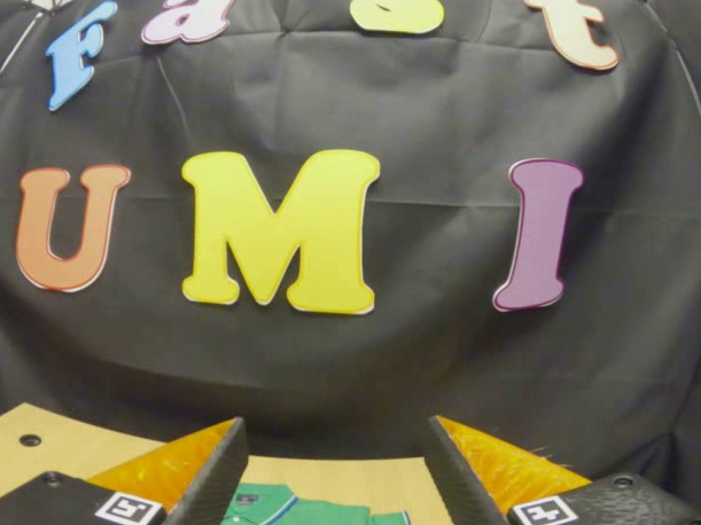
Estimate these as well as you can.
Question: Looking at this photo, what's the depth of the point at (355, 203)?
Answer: 59.5 centimeters, roughly.

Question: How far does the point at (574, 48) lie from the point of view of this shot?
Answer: Maybe 54.1 centimeters.

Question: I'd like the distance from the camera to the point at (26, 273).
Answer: It's about 57.2 centimeters away.

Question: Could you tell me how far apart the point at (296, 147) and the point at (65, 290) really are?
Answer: Close to 56.8 centimeters.

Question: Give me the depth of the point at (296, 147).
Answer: Maybe 59.0 centimeters.

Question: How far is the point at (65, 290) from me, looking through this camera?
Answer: 58.4 centimeters or so.

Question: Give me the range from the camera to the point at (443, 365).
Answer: Maybe 64.1 centimeters.

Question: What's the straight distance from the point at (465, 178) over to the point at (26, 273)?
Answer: Somewhere around 92.3 centimeters.

